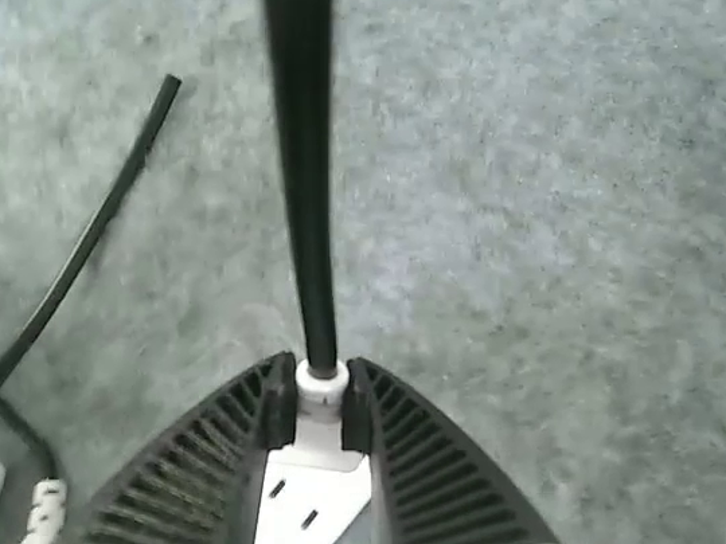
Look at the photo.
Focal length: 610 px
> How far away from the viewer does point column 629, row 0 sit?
Approx. 8.3 in
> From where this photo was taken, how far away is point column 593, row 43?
Approx. 8.2 in
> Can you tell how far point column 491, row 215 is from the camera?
Approx. 7.9 in
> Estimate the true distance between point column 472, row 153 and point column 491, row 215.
Approx. 0.9 in
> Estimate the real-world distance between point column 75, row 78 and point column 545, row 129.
Approx. 6.7 in
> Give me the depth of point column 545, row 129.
Approx. 8.0 in
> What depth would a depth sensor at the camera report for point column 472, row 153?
Approx. 8.0 in
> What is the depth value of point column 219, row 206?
Approx. 8.5 in
